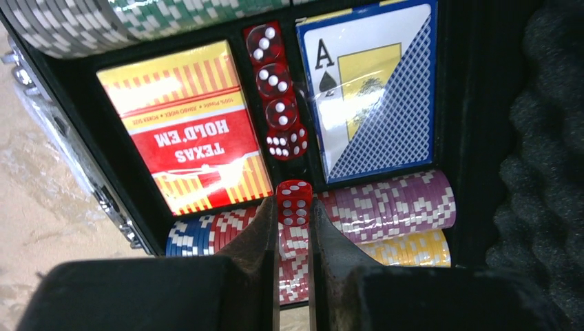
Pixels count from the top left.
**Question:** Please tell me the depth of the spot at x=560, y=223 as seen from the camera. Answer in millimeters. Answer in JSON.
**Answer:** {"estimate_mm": 145}

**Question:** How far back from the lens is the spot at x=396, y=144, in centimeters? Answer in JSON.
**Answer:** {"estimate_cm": 17.0}

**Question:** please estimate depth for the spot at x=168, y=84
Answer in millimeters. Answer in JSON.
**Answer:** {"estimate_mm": 146}

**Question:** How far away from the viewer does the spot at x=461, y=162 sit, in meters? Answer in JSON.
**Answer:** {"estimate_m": 0.163}

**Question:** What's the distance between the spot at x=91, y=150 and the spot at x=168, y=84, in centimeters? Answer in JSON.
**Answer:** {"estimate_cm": 5.4}

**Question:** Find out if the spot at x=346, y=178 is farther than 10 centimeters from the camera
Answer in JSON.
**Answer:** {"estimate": true}

